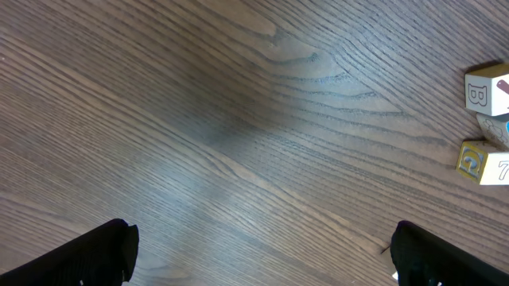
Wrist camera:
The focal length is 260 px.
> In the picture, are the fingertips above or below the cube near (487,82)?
below
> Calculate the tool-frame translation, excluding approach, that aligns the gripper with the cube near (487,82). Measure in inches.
right by 6.9, up by 1.1
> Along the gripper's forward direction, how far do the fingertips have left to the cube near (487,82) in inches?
4.9
